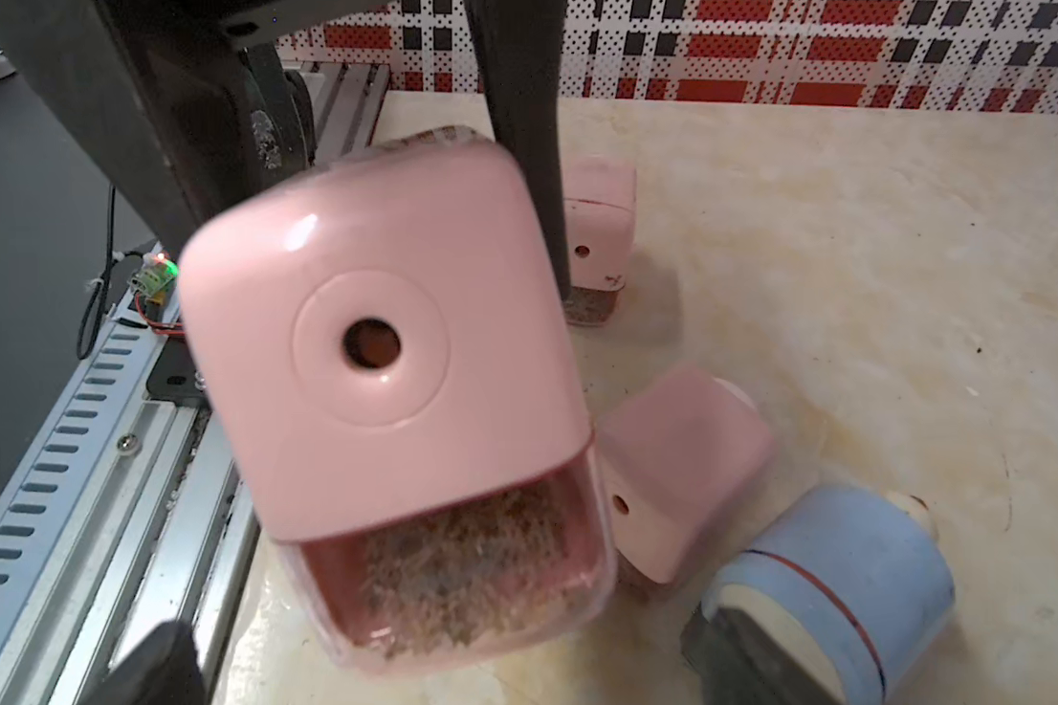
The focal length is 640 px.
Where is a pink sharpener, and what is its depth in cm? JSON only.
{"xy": [370, 297], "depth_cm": 9.1}
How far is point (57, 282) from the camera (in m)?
0.448
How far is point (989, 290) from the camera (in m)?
0.435
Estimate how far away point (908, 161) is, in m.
0.544
